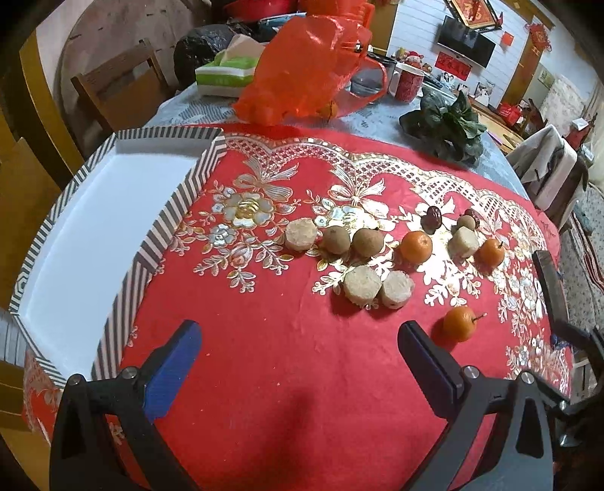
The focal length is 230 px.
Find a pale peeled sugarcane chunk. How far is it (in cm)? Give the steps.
Pixel: (361, 283)
Opposite edges: (348, 272), (374, 298)
Size in the image = √((374 − 348)² + (298 − 272)²) = 37 px
Real size ≈ 2.9 cm
Depth = focal length × real size / size in the image = 230 × 2.9 / 37 = 18.0 cm
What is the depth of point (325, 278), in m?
0.197
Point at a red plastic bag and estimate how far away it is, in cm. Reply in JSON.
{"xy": [305, 68], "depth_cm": 22.4}
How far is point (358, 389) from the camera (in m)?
0.153
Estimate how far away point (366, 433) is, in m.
0.135
